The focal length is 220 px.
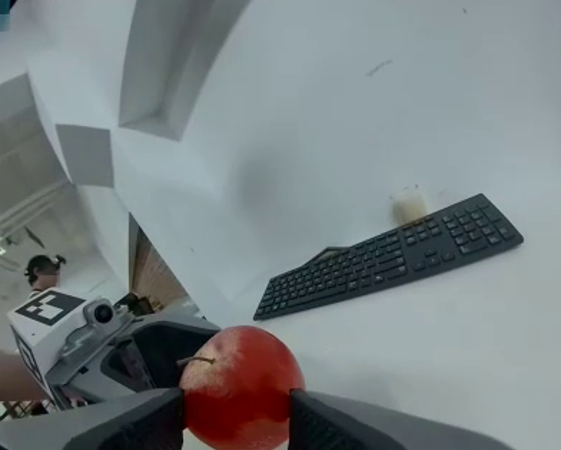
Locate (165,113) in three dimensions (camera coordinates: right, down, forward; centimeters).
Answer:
(-39.3, -42.7, 71.1)

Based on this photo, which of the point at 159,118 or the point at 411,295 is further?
the point at 159,118

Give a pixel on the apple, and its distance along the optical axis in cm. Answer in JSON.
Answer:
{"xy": [241, 389], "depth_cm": 8.8}

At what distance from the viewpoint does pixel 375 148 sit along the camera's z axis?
415mm

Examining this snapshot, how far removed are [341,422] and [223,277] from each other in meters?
0.662

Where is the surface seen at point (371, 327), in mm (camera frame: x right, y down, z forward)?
(117, 119, 244)

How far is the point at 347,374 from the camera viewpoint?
19.6cm

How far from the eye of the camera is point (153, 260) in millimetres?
1855

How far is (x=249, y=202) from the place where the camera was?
0.687m

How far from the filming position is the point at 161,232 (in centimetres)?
77.2

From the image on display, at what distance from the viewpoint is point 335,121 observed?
17.13 inches

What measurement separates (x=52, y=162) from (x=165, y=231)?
2795 millimetres

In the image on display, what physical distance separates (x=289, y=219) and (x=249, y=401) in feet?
1.802

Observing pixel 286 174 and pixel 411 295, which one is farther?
pixel 286 174

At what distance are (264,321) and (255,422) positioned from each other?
33.8 cm

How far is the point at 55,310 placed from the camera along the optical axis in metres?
0.114

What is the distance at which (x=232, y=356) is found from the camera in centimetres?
9.9

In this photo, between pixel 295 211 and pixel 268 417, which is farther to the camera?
pixel 295 211
